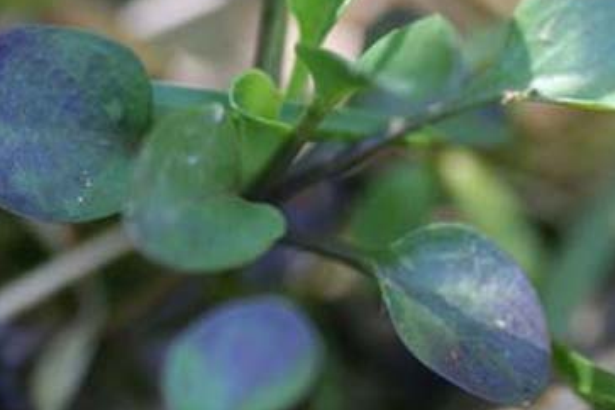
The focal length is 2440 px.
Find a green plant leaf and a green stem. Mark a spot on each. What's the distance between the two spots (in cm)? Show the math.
Green plant leaf: at (614, 51), depth ~ 15.8 cm
Green stem: at (375, 144), depth ~ 16.3 cm
Difference across the image ~ 1.7 cm
Depth difference = 16.3 - 15.8 = 0.5 cm
Straight-line distance = sqrt(difference across the image**2 + depth difference**2) = sqrt(1.7**2 + 0.5**2) = 1.8 cm
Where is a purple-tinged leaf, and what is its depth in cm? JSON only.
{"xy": [46, 121], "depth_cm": 15.2}
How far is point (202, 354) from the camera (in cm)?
13.5
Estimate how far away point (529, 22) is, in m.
0.161
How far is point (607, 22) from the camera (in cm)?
15.9
